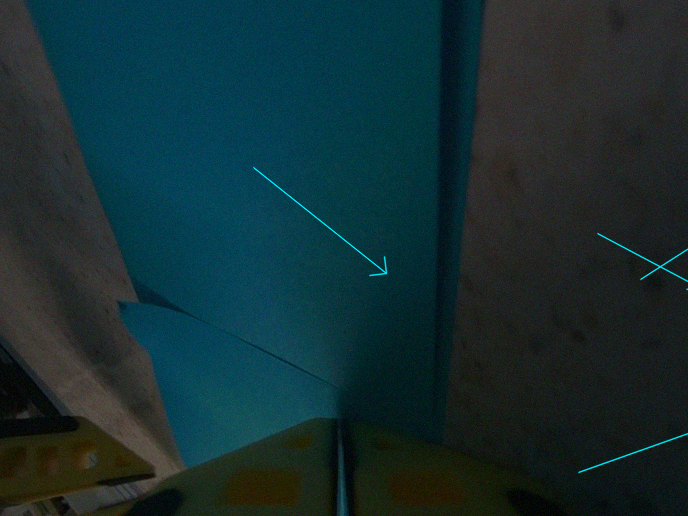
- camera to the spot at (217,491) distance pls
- 2.4 inches
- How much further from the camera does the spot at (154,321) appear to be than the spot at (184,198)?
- 1.7 inches
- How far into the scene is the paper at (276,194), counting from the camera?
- 2.9 inches
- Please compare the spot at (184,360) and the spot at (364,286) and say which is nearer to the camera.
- the spot at (364,286)
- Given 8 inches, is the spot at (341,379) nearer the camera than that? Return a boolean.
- true
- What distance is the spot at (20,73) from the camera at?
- 4.7 inches
